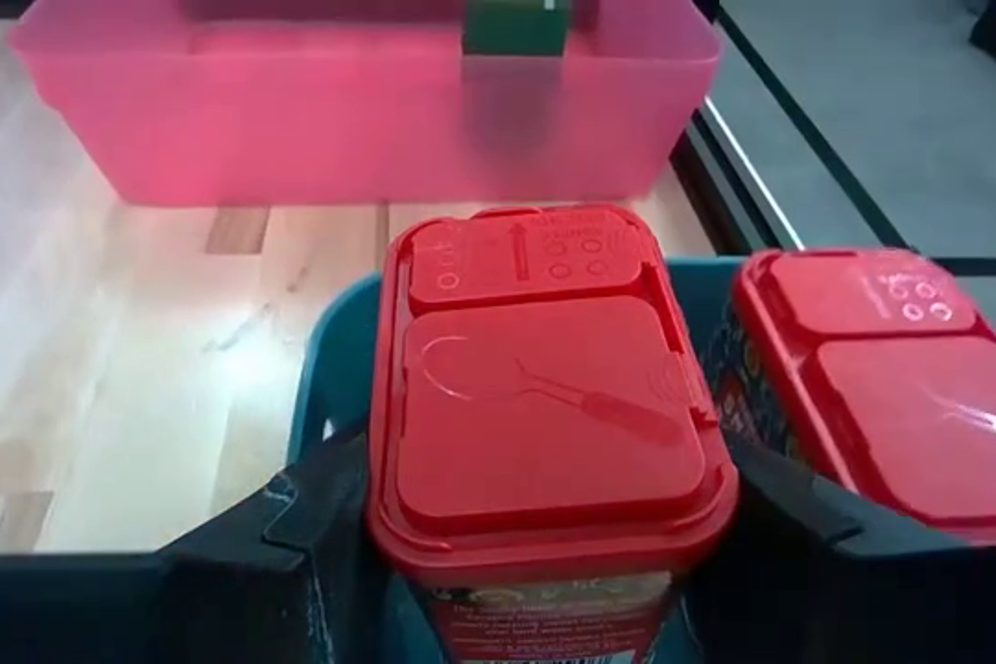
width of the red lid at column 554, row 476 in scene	4.4 cm.
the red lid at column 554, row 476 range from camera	7.2 cm.
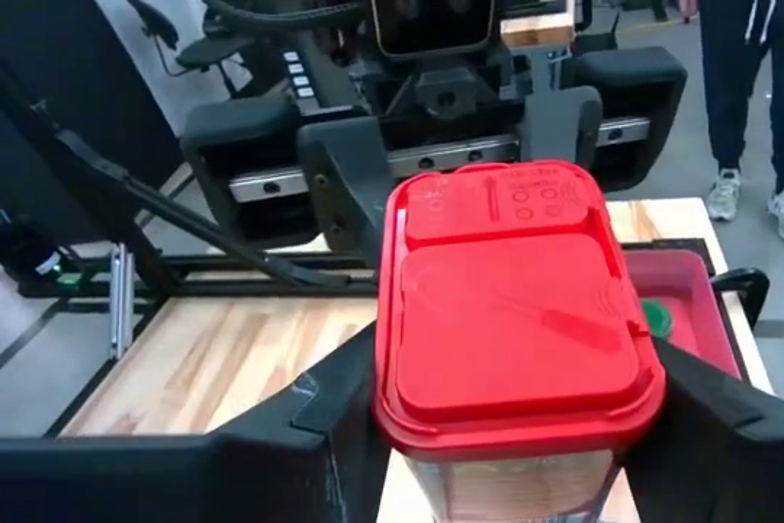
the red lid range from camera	7.1 cm.
